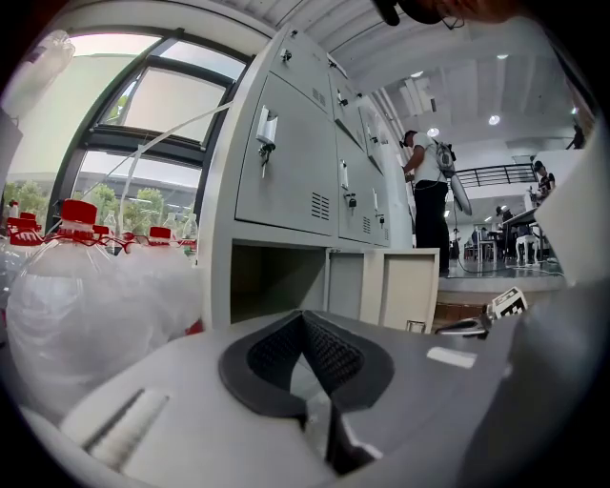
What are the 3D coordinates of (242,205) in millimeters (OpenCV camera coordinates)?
(-102, -62, 224)

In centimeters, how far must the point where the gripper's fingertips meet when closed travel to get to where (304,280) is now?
34.5

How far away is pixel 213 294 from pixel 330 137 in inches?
20.77

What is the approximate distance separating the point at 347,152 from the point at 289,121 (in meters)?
0.28

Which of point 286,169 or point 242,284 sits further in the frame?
point 242,284

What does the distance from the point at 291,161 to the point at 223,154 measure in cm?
14.1

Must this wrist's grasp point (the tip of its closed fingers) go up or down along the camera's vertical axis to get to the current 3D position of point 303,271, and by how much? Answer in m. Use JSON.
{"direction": "down", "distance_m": 0.038}

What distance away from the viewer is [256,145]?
0.24 metres

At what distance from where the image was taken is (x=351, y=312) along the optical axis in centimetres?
34.7

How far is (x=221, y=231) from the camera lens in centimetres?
20.1

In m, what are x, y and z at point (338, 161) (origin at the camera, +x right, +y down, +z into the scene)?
(0.114, -0.268, 0.431)

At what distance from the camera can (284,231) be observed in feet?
0.92

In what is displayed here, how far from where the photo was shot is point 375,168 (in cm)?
69.6

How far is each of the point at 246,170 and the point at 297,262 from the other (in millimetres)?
328

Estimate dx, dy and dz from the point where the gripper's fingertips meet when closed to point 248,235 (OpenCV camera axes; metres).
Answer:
(-0.101, -0.065, 0.120)

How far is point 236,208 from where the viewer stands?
0.712 ft

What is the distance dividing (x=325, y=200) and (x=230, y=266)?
280 mm

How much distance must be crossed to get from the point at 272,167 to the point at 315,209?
0.463 feet

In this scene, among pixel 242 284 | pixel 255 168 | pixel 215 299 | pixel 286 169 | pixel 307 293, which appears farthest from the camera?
pixel 242 284

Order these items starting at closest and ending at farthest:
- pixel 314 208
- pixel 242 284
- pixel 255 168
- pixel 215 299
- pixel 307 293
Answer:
pixel 215 299, pixel 255 168, pixel 314 208, pixel 307 293, pixel 242 284

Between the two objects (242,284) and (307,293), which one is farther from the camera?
(242,284)

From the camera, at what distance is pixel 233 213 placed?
21.4cm

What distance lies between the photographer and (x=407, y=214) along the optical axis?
0.98 m

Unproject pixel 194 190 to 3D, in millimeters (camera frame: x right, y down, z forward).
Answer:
(-683, -331, 747)

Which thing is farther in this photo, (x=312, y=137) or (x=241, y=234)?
(x=312, y=137)

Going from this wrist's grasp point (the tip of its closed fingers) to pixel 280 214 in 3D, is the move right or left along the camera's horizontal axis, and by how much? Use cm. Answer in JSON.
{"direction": "left", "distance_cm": 5.4}

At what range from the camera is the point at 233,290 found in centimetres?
59.3
